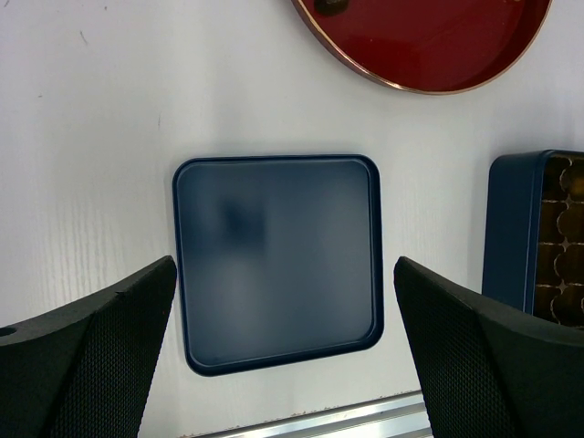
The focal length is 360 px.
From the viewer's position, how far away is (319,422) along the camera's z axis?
1.119 ft

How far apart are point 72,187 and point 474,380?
0.287 m

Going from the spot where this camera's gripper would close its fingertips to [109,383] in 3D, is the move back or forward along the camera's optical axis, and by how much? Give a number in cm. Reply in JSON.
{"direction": "back", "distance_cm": 5.6}

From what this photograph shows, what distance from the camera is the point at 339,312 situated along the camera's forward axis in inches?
13.29

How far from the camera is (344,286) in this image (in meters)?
0.337

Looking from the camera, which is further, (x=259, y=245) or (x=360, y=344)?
(x=360, y=344)

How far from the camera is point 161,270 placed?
0.435 ft

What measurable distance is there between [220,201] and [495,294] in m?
0.295

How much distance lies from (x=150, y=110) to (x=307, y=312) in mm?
217

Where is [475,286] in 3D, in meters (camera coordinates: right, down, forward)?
(0.197, 0.071, 0.383)

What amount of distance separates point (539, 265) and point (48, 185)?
0.432 metres

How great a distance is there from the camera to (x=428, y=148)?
355mm

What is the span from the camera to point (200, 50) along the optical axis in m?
0.289

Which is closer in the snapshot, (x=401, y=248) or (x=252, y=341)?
(x=252, y=341)

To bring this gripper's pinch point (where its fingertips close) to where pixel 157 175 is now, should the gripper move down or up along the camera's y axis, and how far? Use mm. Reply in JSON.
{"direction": "up", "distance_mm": 55}

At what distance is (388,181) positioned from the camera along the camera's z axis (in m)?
0.345

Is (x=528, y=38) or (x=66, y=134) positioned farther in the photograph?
(x=528, y=38)

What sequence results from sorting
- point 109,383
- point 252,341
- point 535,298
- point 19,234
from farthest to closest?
1. point 535,298
2. point 252,341
3. point 19,234
4. point 109,383

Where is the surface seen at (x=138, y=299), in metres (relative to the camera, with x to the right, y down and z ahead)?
(-0.048, 0.025, 0.111)

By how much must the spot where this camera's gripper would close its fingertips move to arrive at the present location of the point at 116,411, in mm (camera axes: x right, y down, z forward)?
(-45, 34, -52)

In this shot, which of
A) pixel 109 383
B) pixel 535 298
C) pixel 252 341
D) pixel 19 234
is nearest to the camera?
pixel 109 383

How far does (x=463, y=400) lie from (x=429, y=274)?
0.133ft

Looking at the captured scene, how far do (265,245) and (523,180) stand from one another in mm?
253

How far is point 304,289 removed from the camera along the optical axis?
12.83 inches

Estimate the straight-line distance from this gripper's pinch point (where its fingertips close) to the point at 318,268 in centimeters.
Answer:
18.3

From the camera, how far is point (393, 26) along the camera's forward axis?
1.095 ft

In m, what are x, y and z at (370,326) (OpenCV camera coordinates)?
(0.076, 0.102, 0.348)
